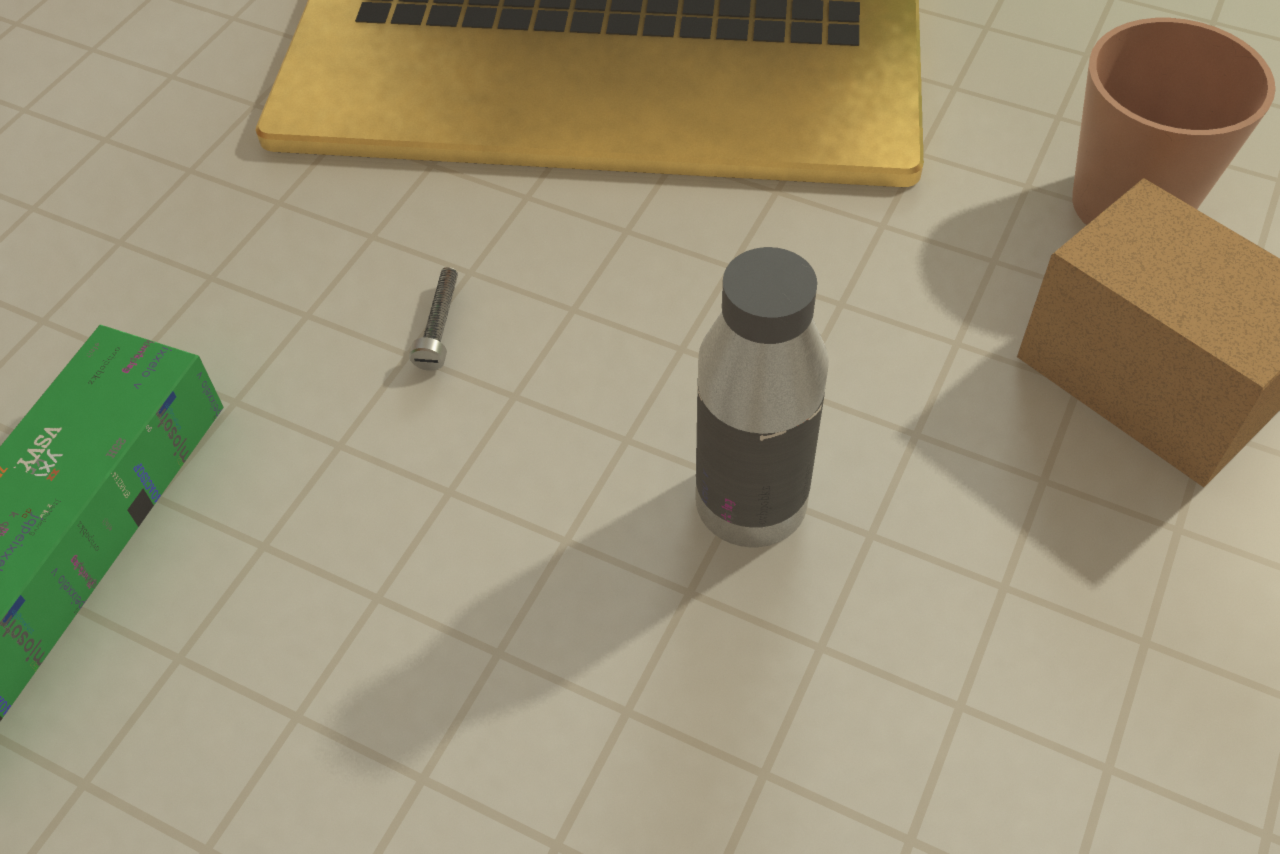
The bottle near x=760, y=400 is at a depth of 42.7 cm.
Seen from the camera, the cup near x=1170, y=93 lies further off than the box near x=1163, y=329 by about 10.6 cm.
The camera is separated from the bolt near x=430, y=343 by 54.6 cm.
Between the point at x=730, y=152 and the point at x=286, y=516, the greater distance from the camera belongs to the point at x=730, y=152.
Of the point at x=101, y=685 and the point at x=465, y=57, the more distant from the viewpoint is the point at x=465, y=57.
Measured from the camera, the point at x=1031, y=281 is 57.8 cm away.
